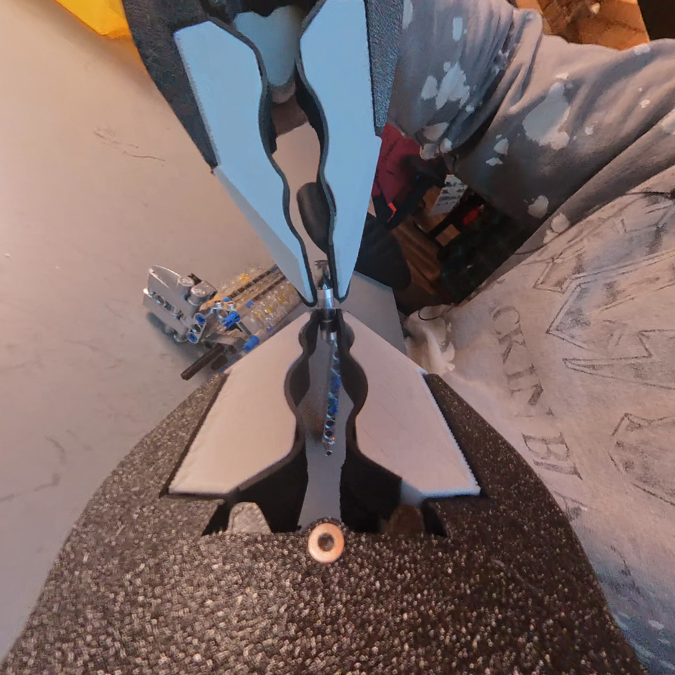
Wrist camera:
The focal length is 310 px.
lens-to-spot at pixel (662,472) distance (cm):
18
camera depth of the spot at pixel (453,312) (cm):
37
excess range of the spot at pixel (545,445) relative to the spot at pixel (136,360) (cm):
7
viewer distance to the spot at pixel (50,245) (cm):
16
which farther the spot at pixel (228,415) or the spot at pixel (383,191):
spot at pixel (383,191)
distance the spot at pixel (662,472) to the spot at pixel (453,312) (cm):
22
